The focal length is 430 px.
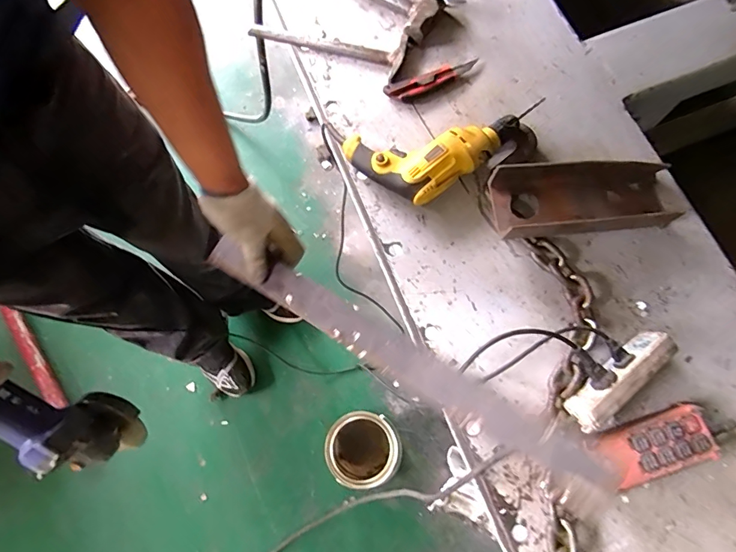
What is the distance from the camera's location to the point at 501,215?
67.0 cm

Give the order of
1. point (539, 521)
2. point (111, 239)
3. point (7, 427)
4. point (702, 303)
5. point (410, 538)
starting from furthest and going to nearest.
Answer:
point (410, 538), point (111, 239), point (702, 303), point (539, 521), point (7, 427)

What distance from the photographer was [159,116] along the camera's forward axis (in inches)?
18.38

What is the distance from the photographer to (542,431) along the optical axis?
1.229ft

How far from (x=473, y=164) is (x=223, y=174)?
39.0 centimetres

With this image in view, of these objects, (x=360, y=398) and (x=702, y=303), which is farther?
(x=360, y=398)

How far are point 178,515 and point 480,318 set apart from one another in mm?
912

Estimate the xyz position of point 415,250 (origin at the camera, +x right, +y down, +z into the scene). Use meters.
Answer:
(0.076, -0.041, 0.700)

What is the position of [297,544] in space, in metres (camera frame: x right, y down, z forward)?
(-0.168, 0.639, 1.027)

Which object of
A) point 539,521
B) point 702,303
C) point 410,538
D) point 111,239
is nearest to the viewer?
point 539,521

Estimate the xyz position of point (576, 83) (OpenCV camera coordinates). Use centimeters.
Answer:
(38.4, -35.7, 79.7)

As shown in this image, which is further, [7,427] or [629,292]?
[629,292]

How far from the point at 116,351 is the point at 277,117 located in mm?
850

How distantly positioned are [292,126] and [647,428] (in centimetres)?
122.3

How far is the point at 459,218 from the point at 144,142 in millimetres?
478

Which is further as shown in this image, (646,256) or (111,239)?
(111,239)

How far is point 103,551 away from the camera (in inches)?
40.61

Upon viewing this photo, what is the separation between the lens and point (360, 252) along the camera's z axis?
126.5 centimetres

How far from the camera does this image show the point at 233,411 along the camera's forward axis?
1.139 meters

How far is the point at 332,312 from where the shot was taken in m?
0.510

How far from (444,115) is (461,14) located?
0.230m

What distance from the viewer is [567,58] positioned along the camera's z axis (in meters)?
0.815

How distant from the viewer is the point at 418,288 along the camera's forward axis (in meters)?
0.684
